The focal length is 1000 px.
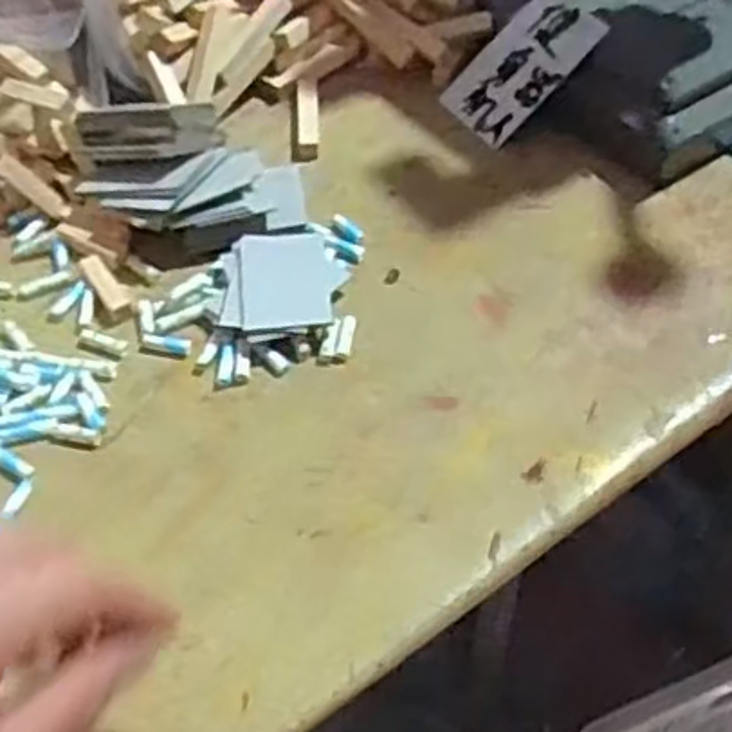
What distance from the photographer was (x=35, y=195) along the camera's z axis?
0.515 m

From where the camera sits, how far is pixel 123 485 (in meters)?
0.419

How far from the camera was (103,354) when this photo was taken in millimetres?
462

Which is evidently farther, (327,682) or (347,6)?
(347,6)

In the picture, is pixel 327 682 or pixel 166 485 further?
pixel 166 485

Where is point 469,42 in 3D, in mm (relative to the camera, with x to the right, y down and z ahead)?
(59, -184, 582)

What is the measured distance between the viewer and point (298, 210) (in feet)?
1.669

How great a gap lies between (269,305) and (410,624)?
164mm

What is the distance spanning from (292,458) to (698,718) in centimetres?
55.7

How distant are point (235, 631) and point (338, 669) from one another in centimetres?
4.3

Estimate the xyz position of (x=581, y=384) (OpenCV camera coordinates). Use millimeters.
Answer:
(96, 9, 449)

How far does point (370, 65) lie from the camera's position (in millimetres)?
597

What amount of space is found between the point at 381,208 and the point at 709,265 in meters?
0.164

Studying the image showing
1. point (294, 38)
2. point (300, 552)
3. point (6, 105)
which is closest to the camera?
point (300, 552)

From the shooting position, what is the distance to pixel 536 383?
1.482 feet

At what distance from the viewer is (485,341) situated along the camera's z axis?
1.542ft

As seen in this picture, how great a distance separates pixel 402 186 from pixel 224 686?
28.2 centimetres

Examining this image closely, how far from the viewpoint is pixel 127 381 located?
453 mm

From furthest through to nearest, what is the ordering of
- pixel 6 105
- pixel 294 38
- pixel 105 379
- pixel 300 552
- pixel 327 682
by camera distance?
pixel 294 38 > pixel 6 105 > pixel 105 379 > pixel 300 552 > pixel 327 682

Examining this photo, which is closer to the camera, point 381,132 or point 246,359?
point 246,359

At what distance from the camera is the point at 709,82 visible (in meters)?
0.523

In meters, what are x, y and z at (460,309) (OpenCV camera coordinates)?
(0.045, -0.027, 0.483)

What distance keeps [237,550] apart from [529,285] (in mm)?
195
